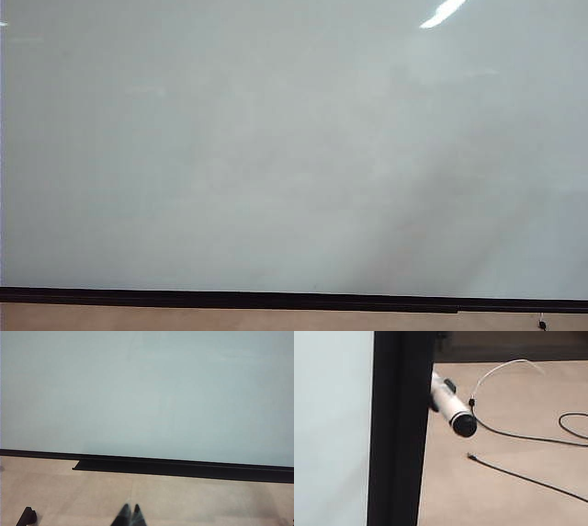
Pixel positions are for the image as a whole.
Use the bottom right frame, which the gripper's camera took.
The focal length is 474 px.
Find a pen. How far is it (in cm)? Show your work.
Position in the image: (454, 408)
Opposite edges: (438, 412), (459, 399)
Size in pixels = √((459 - 438)² + (412 - 399)²) = 25 px
True size ≈ 1.6 cm
Distance = focal length × true size / size in pixels = 474 × 1.6 / 25 = 30.3 cm
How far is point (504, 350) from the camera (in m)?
2.597
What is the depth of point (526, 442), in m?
1.933
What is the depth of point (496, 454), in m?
1.821
